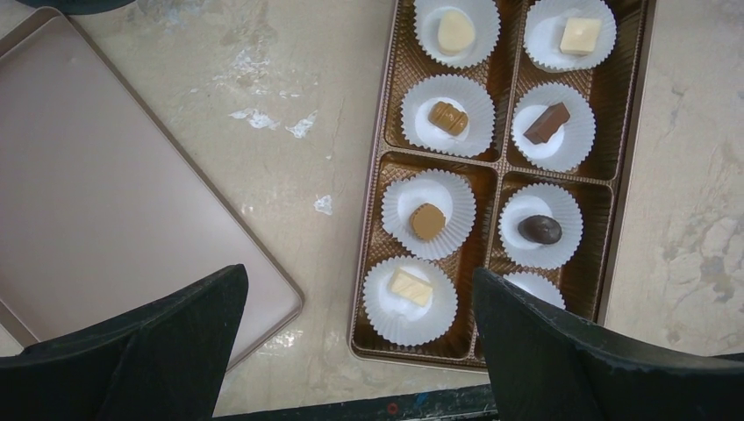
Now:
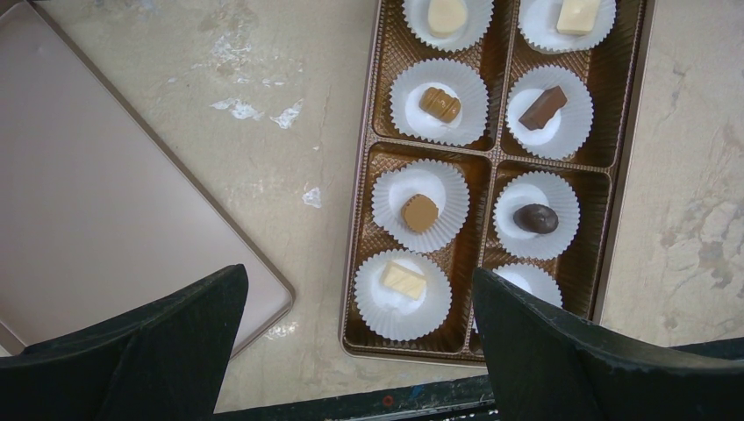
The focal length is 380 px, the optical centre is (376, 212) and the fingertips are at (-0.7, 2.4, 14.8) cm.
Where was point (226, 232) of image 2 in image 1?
[239, 236]
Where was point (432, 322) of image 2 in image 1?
[438, 328]
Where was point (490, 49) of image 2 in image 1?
[497, 67]
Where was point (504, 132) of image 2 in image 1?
[510, 144]
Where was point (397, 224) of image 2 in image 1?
[405, 231]
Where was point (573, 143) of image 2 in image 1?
[576, 157]
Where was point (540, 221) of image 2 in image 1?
[544, 232]
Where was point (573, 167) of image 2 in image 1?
[576, 180]
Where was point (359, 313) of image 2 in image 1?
[367, 318]
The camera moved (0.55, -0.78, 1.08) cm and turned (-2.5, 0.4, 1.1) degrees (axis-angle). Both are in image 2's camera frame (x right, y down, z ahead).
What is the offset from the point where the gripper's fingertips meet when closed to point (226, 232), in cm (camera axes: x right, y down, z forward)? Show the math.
Same point in image 1: (239, 236)
Lens distortion: small
With the camera's turn undone = (239, 236) rotated by (2.5, -0.4, -1.1) degrees = (237, 222)
Shift in x = 237 - 226 = 11 px
Pixels from centre = 237 - 376 = -139 px
Depth = (focal length * move right - pixels from centre * move ahead) / shift = (380 * 0.55 - (-139) * 1.08) / 11 = (209 - (-150.12)) / 11 = 359.12 / 11 = 32.6 cm
Right of the camera: about -13.0 cm
Down from the camera: about 1.8 cm
Offset = (right, down, depth) - fingertips = (-13.0, 1.8, 32.6) - (-0.7, 2.4, 14.8) = (-12.3, -0.6, 17.8) cm
Would the fingertips close on that exact spot? no
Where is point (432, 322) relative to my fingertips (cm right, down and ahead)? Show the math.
Same point in image 1: (438, 328)
Lens distortion: small
With the camera's turn undone = (438, 328) rotated by (2.5, -0.4, -1.1) degrees = (437, 309)
Shift in y = 309 - 322 = -13 px
Pixels from centre = 309 - 212 = 97 px
Depth = (focal length * move down - pixels from centre * move ahead) / shift = (380 * (-0.78) - 97 * 1.08) / (-13) = (-296.4 - 104.76) / (-13) = -401.16 / (-13) = 30.9 cm
Right of the camera = (x - centre x) * depth / focal length = (432 - 376) * 30.9 / 380 = 4.6 cm
Down from the camera = (y - centre y) * depth / focal length = (322 - 212) * 30.9 / 380 = 8.9 cm
Offset = (right, down, depth) - fingertips = (4.6, 8.9, 30.9) - (-0.7, 2.4, 14.8) = (5.3, 6.5, 16.1) cm
Would the fingertips close on that exact spot? no
